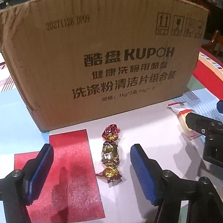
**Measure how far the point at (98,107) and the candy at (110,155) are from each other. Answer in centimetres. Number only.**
6

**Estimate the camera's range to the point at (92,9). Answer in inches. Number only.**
3

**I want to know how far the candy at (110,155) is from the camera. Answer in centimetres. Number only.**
13

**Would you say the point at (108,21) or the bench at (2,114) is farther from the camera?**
bench at (2,114)

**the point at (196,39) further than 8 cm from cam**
Yes.

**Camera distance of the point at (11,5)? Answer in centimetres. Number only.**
75

